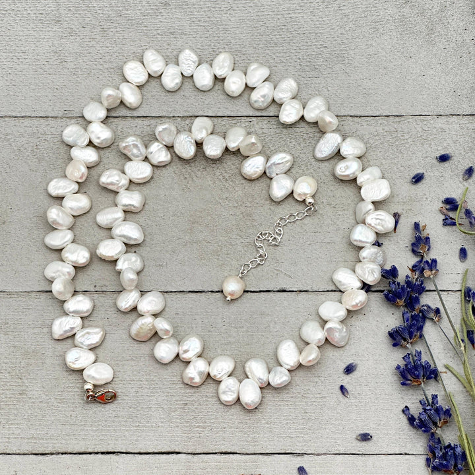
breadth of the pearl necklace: 118 millimeters
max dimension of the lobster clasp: 11 millimeters
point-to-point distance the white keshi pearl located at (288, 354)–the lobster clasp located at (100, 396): 65 millimeters
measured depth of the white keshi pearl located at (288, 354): 291 millimeters
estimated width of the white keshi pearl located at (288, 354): 8 millimeters
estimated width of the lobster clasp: 4 millimeters
